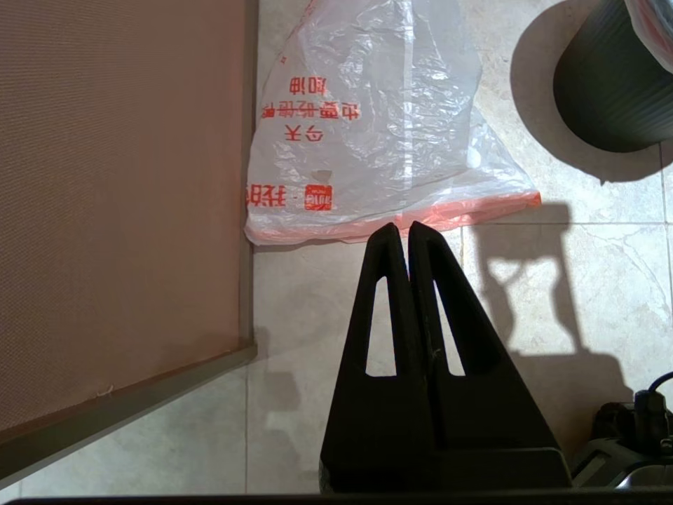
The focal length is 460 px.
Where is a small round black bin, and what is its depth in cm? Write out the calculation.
Position in the image: (622, 92)
Edge pixels: (571, 40), (670, 138)
Apparent size = √((670 − 571)² + (138 − 40)²) = 139 px
Actual size ≈ 17.7 cm
Distance = focal length × actual size ÷ apparent size = 460 × 17.7 ÷ 139 = 58.6 cm
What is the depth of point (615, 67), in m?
0.518
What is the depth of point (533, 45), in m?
0.707
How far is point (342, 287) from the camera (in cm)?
65.7
